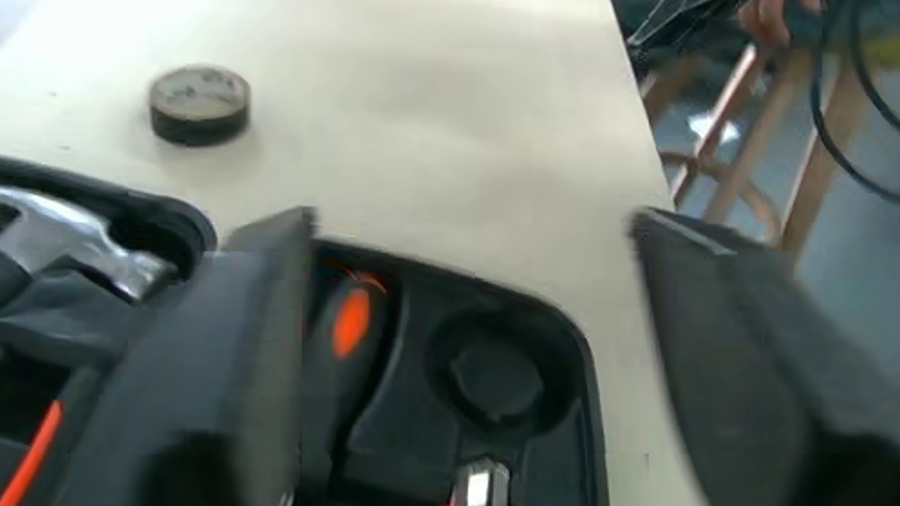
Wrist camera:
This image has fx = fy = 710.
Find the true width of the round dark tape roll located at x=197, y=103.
1.8 inches
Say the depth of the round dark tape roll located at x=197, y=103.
13.5 inches
